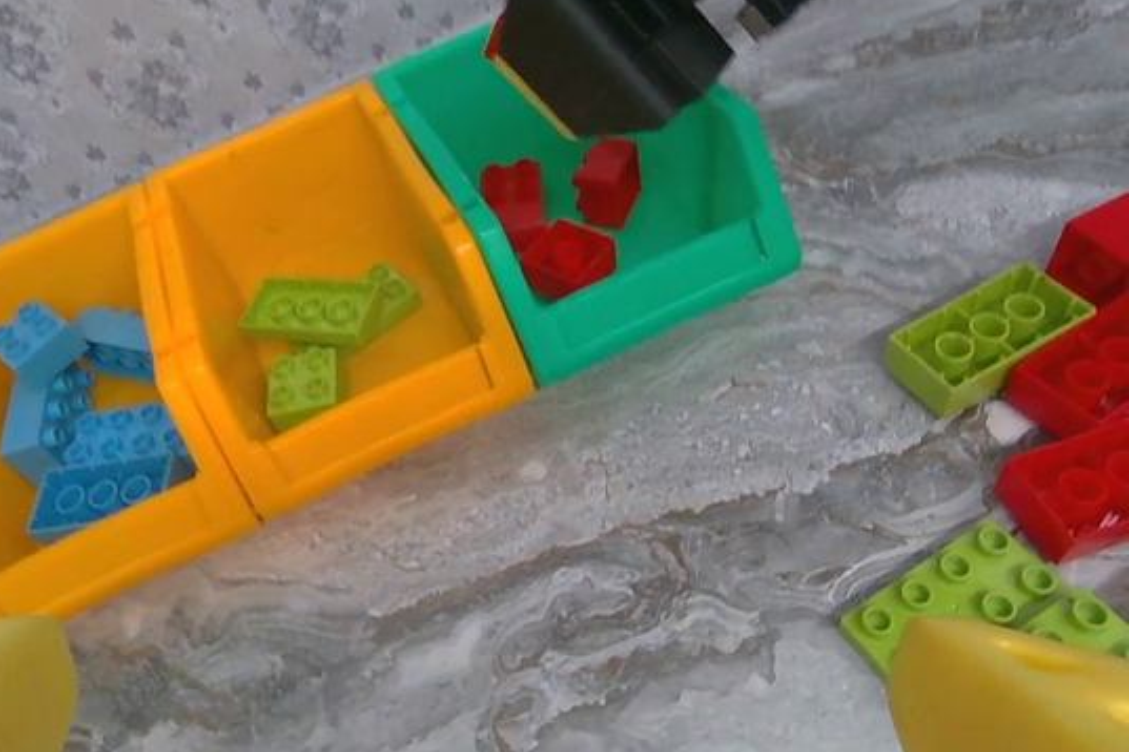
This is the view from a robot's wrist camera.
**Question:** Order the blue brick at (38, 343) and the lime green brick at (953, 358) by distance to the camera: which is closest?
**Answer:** lime green brick

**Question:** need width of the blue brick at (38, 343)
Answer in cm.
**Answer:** 3.2

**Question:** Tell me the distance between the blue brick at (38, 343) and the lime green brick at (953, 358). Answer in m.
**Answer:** 0.392

